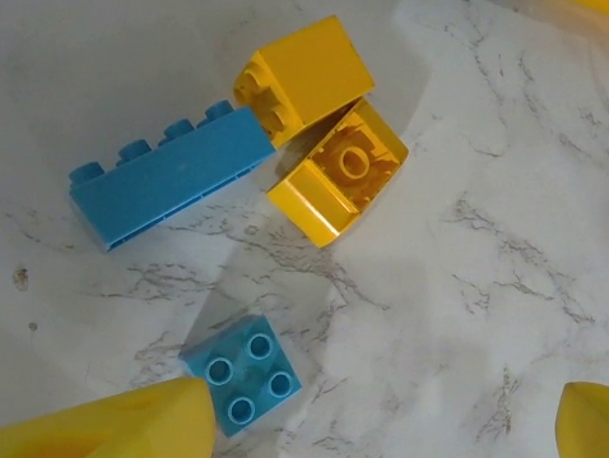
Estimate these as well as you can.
In gripper-forward terms, how far away is the small blue brick @ x=242, y=375 from the tips?
2.5 in
Need the left-right offset of the small blue brick @ x=242, y=375 wrt the fingertips.
left: 2.0 in
